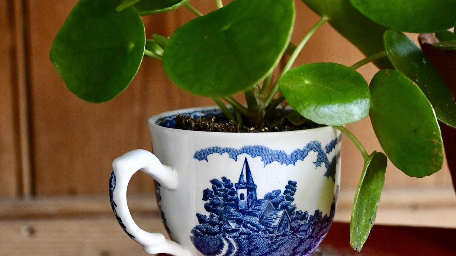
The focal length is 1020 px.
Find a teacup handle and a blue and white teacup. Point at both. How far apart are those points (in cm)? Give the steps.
Teacup handle: pixel (122, 207), depth ≈ 43.4 cm
Blue and white teacup: pixel (235, 200), depth ≈ 43.7 cm
Offset in the image plane ≈ 4.8 cm
Depth offset = 43.7 - 43.4 = 0.3 cm
Straight-line distance = √(offset in the image plane² + depth offset²) = √(4.8² + 0.3²) = 4.8 cm
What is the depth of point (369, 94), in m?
0.44
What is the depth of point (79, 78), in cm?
44.2
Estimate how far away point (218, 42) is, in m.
0.39
